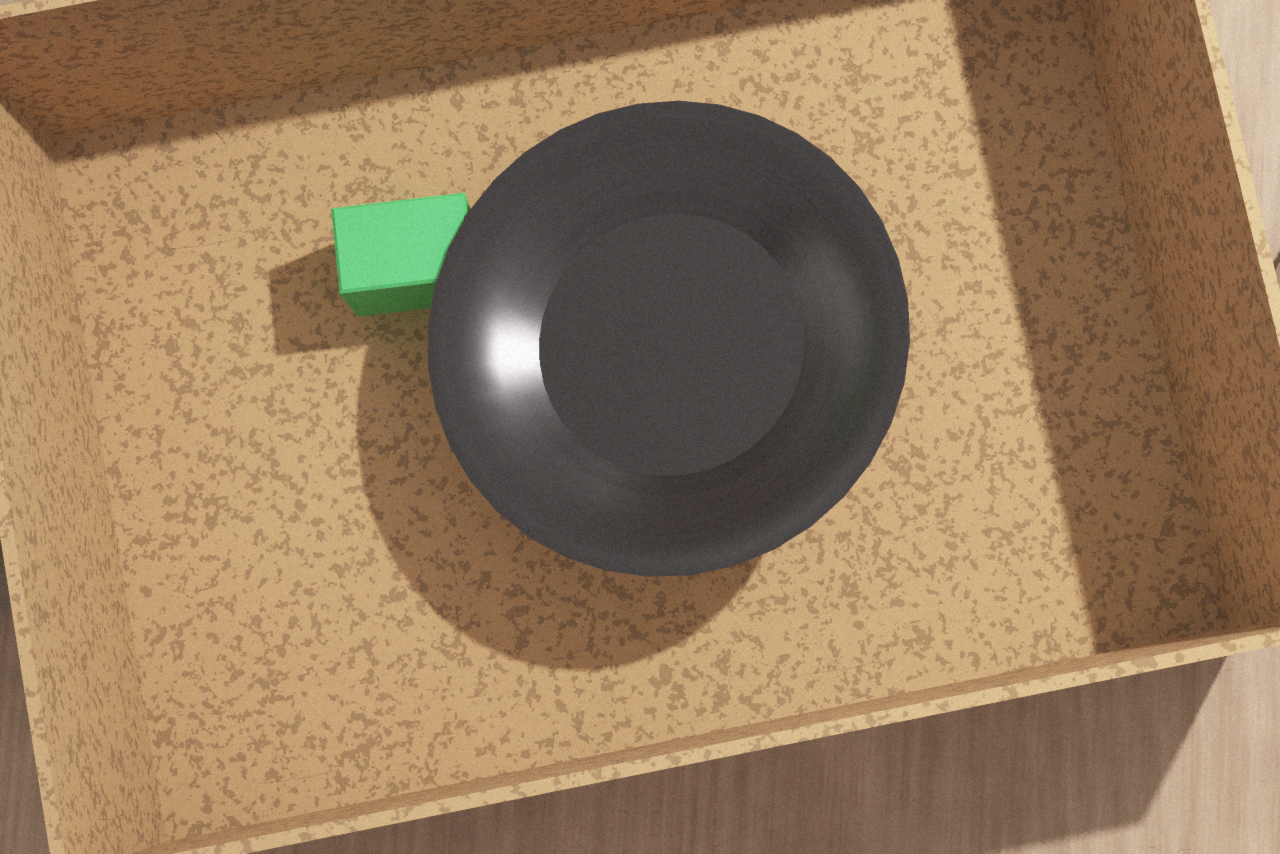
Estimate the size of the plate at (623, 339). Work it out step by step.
Actual size: about 15.7 cm
Edges: (428, 339), (909, 339)
Size in pixels = 909 - 428 = 481 px
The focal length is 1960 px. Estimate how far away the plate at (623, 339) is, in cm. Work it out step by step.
Distance from the camera = focal length * actual size / size in pixels = 1960 * 15.7 / 481 = 64.0 cm
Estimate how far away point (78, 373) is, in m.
0.675
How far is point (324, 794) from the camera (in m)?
0.672
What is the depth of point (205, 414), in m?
0.689
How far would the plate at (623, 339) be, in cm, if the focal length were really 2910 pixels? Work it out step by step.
Distance from the camera = focal length * actual size / size in pixels = 2910 * 15.7 / 481 = 95.0 cm
